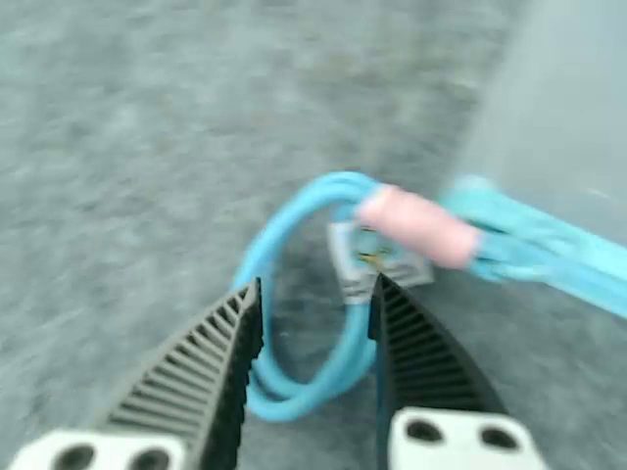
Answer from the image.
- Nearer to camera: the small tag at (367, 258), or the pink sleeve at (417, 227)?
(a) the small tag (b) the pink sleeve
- b
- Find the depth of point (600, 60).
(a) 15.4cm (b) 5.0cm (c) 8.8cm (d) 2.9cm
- a
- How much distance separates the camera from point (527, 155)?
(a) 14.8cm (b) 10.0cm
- a
